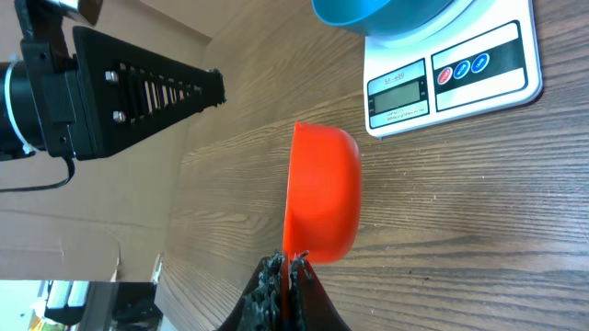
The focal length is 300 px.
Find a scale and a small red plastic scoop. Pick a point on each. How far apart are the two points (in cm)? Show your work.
Scale: at (453, 70), depth ≈ 25.9 cm
Small red plastic scoop: at (324, 194), depth ≈ 11.4 cm
Gap in the image plane ≈ 15.9 cm
Depth gap = 25.9 - 11.4 = 14.5 cm
Total distance = sqrt(gap in the image plane^2 + depth gap^2) = sqrt(15.9^2 + 14.5^2) = 21.5 cm
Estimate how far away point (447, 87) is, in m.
0.262
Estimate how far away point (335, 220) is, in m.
0.115
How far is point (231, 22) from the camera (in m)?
0.828
